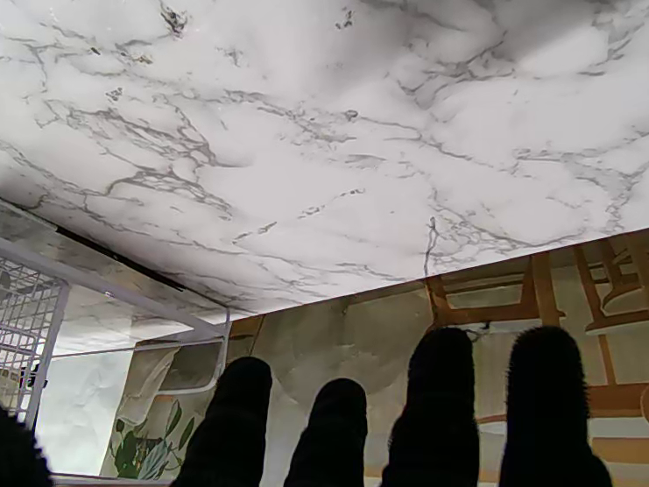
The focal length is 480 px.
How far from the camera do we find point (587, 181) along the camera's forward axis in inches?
10.76

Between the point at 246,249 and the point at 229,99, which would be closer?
the point at 229,99

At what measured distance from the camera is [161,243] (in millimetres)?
366

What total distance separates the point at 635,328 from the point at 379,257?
0.967 ft

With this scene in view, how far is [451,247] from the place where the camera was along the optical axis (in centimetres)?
35.2

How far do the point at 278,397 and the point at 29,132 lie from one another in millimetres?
562

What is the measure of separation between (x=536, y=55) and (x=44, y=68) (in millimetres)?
205

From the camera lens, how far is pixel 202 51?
19.8 cm

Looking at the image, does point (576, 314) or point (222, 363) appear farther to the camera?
point (222, 363)

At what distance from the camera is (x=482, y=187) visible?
0.282 m

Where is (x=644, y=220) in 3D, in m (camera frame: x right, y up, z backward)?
(0.199, 0.014, -0.308)

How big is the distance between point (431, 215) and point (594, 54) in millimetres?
133

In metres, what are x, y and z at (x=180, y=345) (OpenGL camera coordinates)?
(-0.297, -0.211, -0.960)

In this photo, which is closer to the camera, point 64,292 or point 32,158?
point 32,158

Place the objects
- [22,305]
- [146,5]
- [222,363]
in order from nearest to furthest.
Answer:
[146,5]
[22,305]
[222,363]

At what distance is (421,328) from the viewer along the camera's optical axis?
62.8cm

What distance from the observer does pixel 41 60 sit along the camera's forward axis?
8.00 inches

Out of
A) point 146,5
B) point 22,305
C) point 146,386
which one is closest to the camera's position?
point 146,5

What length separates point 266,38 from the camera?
0.191 metres

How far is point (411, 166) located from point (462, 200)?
0.048 meters

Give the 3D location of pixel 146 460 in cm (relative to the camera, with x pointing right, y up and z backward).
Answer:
(-33.7, -41.0, -86.3)

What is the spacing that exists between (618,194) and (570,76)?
0.110m

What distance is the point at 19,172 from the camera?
28.2 centimetres
